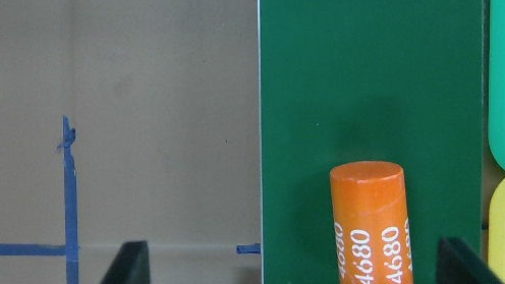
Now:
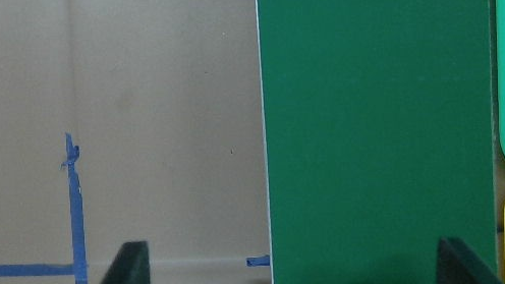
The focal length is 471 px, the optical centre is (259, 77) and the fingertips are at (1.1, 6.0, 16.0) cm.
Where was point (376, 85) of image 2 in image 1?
[371, 83]
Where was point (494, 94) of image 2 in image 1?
[484, 95]
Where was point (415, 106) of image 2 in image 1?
[409, 105]
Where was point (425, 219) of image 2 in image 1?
[413, 215]
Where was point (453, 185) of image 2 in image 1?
[442, 182]
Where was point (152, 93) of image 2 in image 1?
[150, 80]
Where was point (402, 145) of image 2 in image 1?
[395, 142]
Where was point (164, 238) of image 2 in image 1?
[156, 223]
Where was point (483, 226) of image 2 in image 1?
[470, 224]
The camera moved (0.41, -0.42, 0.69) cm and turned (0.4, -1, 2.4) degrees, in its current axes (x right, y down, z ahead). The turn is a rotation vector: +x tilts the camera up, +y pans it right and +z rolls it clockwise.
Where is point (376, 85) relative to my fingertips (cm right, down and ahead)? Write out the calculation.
Match in image 1: (371, 83)
Lens distortion: small
With the camera's turn undone = (371, 83) rotated by (-0.4, 1, -2.4) degrees = (380, 81)
Shift in x = 380 - 376 = 4 px, too small to triangulate
Depth by eye ≈ 30.6 cm
Right of the camera = (x - centre x) × depth / focal length = (376 - 259) × 30.6 / 471 = 7.6 cm
Down from the camera = (y - centre y) × depth / focal length = (85 - 77) × 30.6 / 471 = 0.5 cm
From the fingertips = (right, down, depth) - fingertips = (7.6, 0.5, 30.6) - (1.1, 6.0, 16.0) = (6.5, -5.5, 14.6) cm
Is that point where the fingertips would close? no
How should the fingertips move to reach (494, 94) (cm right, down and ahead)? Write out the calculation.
Match in image 1: (484, 95)
Lens distortion: small
With the camera's turn undone = (484, 95) rotated by (-0.4, 1, -2.4) degrees = (495, 89)
Shift in y = 89 - 94 = -5 px, too small to triangulate
Depth by eye ≈ 36.1 cm
Right of the camera = (x - centre x) × depth / focal length = (494 - 259) × 36.1 / 471 = 18.0 cm
Down from the camera = (y - centre y) × depth / focal length = (94 - 77) × 36.1 / 471 = 1.3 cm
From the fingertips = (right, down, depth) - fingertips = (18.0, 1.3, 36.1) - (1.1, 6.0, 16.0) = (16.9, -4.7, 20.1) cm
Is that point where the fingertips would close? no
